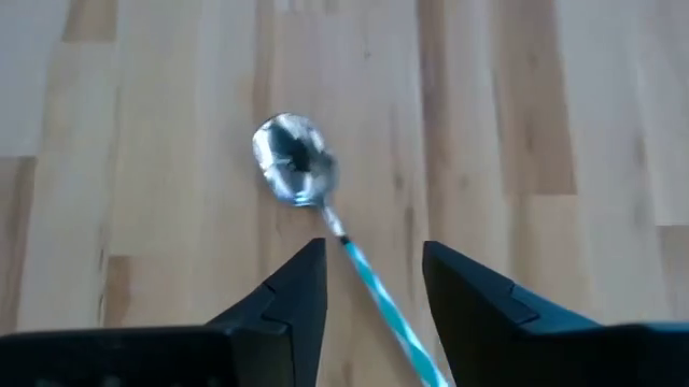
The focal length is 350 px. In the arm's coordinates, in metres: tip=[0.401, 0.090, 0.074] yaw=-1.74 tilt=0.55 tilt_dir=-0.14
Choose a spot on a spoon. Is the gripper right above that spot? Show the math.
Spoon: pixel (297, 162)
Going straight down, the gripper lands at: (373, 255)
Offset right in the image ≈ -0.041 m
Offset up in the image ≈ 0.049 m
Image right, in the arm's axes = (cos(yaw), sin(yaw)) = (cos(-1.74), sin(-1.74)) = (-0.168, -0.986)
Image up, in the arm's axes = (-sin(yaw), cos(yaw)) = (0.986, -0.168)
Move = offset right × image right + offset up × image up = -0.041 × (-0.168, -0.986) + 0.049 × (0.986, -0.168) = (0.055, 0.032) m
New position = tip + move = (0.401, 0.090) + (0.055, 0.032) = (0.456, 0.122) m
Distance to move = √(0.055² + 0.032²) = 0.064 m
Lined up (within 0.02 m)? 0.064 ≥ 0.02, so no
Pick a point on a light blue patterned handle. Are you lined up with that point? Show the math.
Light blue patterned handle: pixel (417, 355)
Going straight down, the gripper lands at: (373, 255)
Offset right in the image ≈ 0.022 m
Offset up in the image ≈ -0.049 m
Image right, in the arm's axes = (cos(yaw), sin(yaw)) = (cos(-1.74), sin(-1.74)) = (-0.168, -0.986)
Image up, in the arm's axes = (-sin(yaw), cos(yaw)) = (0.986, -0.168)
Move = offset right × image right + offset up × image up = 0.022 × (-0.168, -0.986) + (-0.049) × (0.986, -0.168) = (-0.052, -0.013) m
New position = tip + move = (0.401, 0.090) + (-0.052, -0.013) = (0.349, 0.077) m
Distance to move = √((-0.052)² + (-0.013)²) = 0.054 m
Lined up (within 0.02 m)? 0.054 ≥ 0.02, so no
